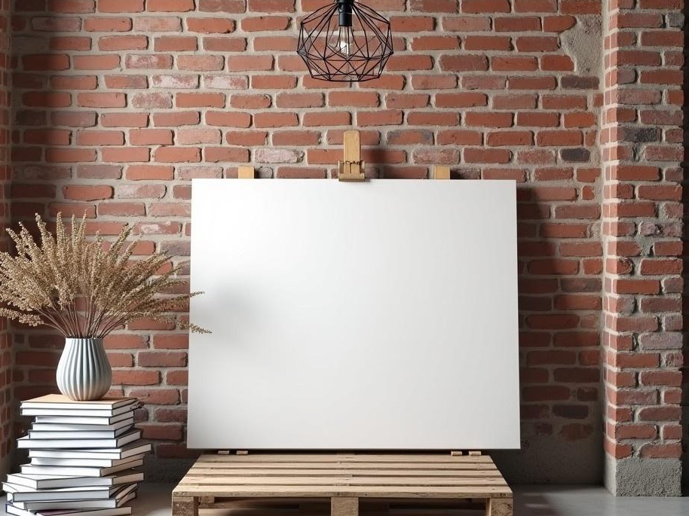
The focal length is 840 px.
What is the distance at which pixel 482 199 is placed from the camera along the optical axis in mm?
3941

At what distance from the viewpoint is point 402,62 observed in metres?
4.05

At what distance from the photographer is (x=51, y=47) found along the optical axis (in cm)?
405

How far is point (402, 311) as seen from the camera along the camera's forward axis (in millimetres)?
3922

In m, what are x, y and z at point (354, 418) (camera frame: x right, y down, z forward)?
(0.05, 0.75, 3.90)

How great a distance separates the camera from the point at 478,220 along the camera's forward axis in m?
3.94

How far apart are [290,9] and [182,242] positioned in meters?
1.23

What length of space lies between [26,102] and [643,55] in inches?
115

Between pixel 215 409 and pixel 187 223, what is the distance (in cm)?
90

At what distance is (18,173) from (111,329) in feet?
3.05

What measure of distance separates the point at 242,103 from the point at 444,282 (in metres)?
1.29

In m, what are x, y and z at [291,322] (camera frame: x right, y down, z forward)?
(-0.25, 0.30, 3.91)

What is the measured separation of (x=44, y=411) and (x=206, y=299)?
863 mm

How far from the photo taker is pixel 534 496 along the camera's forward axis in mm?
3852

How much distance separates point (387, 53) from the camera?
13.3ft

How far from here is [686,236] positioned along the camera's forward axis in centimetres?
406

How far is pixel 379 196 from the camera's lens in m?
3.94

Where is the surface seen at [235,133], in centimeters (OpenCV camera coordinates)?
(-52, -60, 405)
